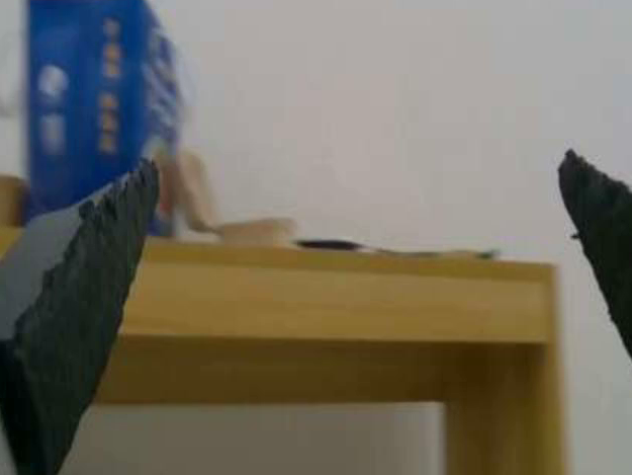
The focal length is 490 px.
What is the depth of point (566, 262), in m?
1.23
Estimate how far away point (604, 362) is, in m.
1.23
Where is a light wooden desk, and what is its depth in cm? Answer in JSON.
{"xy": [242, 301], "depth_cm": 61.6}
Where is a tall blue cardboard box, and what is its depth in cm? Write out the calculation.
Pixel: (97, 103)
Endpoints: (24, 103), (179, 102)
Size in the image = sqrt((179 - 24)^2 + (103 - 102)^2) = 155 px
Actual size ≈ 23.8 cm
Depth = focal length * actual size / size in the image = 490 * 23.8 / 155 = 75.2 cm
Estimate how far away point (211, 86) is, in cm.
110.8
